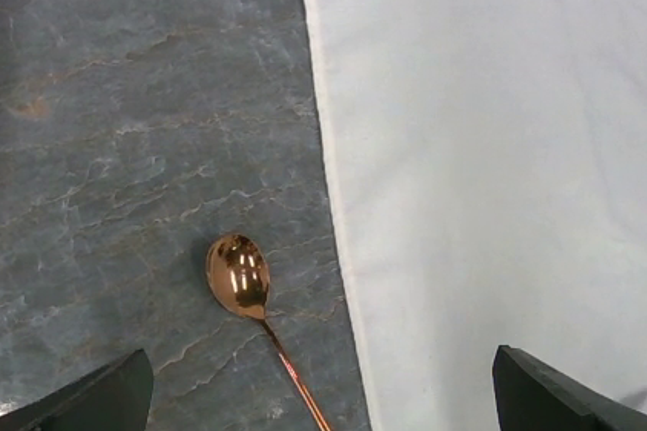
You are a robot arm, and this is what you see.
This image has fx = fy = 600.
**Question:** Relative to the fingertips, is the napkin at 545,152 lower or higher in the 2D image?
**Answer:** higher

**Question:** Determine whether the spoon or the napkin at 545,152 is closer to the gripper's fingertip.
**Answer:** the spoon

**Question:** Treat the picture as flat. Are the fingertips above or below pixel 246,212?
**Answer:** below

